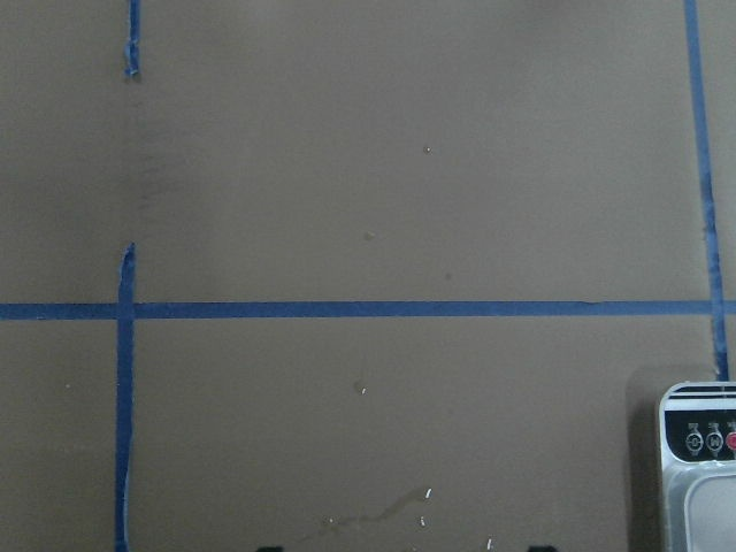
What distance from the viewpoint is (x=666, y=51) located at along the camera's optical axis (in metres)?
0.393

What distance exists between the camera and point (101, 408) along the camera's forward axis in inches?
12.72

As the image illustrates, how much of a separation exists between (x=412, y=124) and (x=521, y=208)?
0.310 feet

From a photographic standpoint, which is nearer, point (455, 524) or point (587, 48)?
point (455, 524)

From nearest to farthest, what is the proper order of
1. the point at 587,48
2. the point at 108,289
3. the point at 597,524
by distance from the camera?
the point at 108,289
the point at 597,524
the point at 587,48

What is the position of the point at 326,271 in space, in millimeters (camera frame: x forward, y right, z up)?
(348, -28, 5)

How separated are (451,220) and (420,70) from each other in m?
0.106

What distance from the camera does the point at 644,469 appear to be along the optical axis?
36.3 cm

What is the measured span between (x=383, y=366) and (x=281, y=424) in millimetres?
74

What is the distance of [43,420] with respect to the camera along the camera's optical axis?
0.318m

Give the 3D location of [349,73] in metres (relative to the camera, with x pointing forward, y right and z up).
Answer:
(0.361, -0.013, 0.139)

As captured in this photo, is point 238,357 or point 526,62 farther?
point 526,62

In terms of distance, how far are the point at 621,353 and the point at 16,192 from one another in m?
0.406

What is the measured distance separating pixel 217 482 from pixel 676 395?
29.9 cm

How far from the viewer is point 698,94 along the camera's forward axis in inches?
15.47

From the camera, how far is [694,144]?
0.389 meters

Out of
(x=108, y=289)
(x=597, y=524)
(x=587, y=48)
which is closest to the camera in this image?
(x=108, y=289)

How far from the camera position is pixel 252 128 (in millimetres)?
349

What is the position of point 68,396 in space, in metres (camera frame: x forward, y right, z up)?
(0.321, -0.181, -0.070)

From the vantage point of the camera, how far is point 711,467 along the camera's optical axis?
343 millimetres

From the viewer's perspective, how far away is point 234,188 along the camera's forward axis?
0.345 m

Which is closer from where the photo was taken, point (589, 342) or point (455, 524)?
point (455, 524)

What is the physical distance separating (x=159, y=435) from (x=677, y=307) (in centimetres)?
35.8
